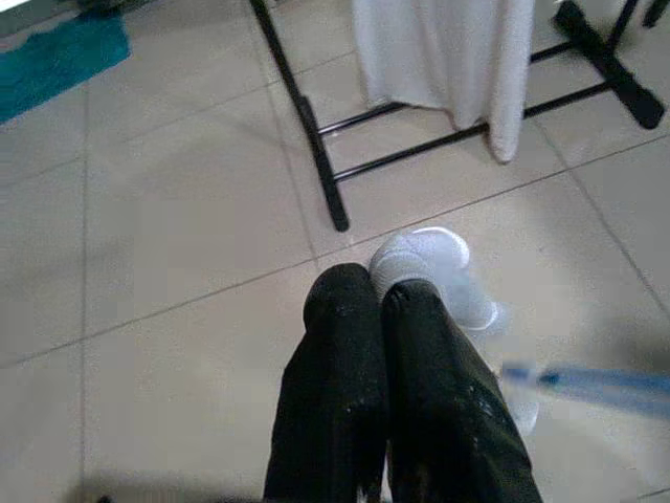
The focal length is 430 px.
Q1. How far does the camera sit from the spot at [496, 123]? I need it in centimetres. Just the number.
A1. 82.4

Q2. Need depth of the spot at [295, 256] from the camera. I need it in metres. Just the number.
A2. 0.912

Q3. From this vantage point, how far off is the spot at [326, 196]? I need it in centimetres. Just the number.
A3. 92.3

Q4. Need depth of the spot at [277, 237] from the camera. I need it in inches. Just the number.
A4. 36.9

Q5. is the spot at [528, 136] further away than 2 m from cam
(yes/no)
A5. no

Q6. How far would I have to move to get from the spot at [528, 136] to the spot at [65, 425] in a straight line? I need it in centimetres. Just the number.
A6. 114.2

